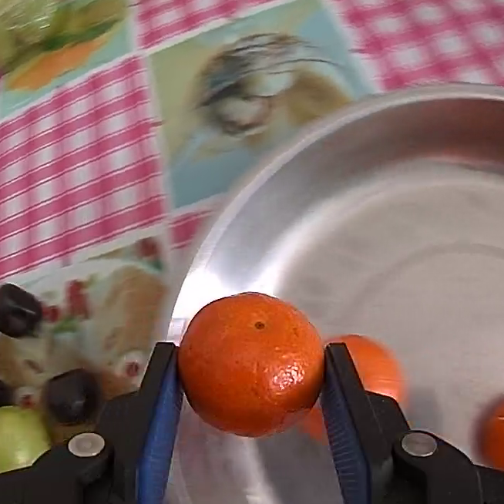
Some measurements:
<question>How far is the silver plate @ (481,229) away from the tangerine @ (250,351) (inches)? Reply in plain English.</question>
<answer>The real-world distance between the silver plate @ (481,229) and the tangerine @ (250,351) is approximately 5.2 in.</answer>
